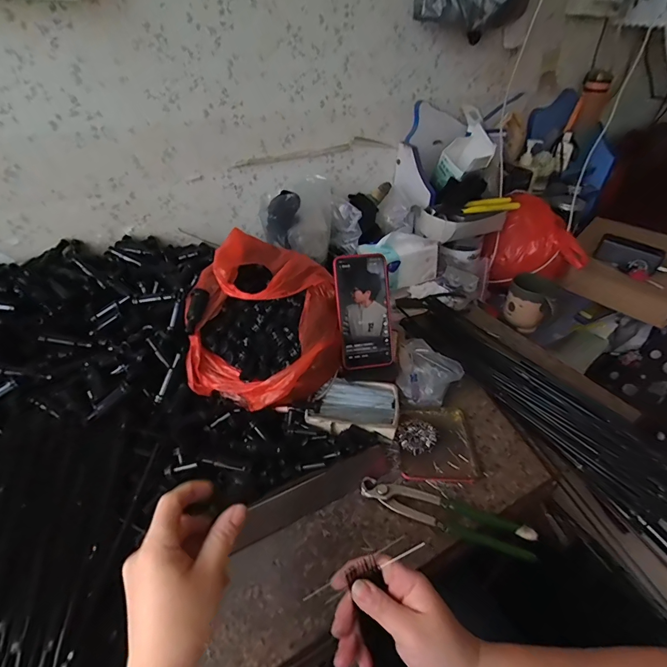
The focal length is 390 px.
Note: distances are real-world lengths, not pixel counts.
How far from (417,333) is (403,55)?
1.887 ft

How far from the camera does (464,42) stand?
2.705 ft

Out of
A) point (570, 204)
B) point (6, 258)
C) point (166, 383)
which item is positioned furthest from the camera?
point (570, 204)

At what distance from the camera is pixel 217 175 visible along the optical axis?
0.74 m

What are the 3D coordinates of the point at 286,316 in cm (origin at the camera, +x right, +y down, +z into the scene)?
(-6.9, -2.4, 57.1)

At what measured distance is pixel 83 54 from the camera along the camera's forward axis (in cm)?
55.9

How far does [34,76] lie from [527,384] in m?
0.83

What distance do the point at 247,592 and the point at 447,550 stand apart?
0.22 m

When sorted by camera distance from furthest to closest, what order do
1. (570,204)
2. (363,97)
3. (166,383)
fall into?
(570,204), (363,97), (166,383)

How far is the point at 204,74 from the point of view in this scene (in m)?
0.65

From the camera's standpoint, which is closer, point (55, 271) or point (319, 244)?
point (55, 271)

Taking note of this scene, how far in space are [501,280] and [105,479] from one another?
2.770 ft

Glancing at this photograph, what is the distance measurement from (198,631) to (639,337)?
4.291 ft

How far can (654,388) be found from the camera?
1.13m

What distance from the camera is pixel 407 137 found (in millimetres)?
906

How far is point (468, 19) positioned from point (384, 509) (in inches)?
34.07

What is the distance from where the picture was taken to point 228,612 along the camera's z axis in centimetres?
38.8

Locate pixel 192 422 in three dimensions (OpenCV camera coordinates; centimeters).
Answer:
(-17.4, 11.0, 48.5)

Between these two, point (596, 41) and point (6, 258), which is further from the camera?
point (596, 41)

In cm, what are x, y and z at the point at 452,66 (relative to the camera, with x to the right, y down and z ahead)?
(26.2, -58.7, 86.7)

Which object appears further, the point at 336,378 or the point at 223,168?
the point at 223,168

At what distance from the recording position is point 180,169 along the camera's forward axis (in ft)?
2.31

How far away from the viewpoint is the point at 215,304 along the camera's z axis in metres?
0.55
